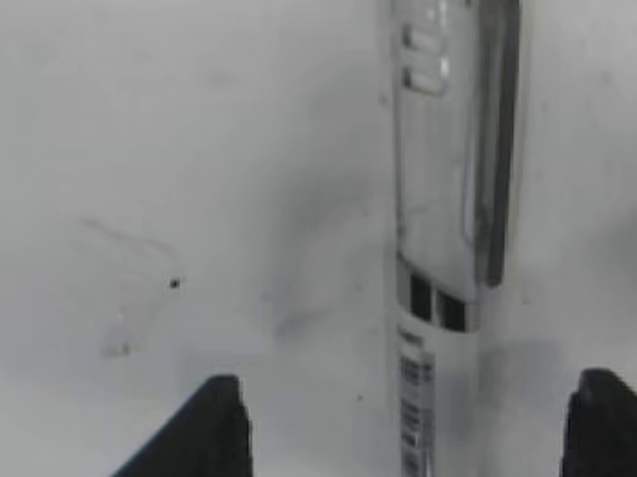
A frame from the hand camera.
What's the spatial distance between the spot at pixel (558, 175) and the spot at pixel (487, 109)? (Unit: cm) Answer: 1.7 cm or so.
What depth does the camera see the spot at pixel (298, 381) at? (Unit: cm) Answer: The spot at pixel (298, 381) sits about 13.6 cm away.
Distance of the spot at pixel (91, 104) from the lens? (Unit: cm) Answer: 12.1 cm.
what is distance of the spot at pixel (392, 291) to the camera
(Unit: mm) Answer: Around 128 mm.
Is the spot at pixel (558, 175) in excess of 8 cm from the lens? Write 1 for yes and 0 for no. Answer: 1
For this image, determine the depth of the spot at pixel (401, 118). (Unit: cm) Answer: Roughly 11.0 cm from the viewpoint.
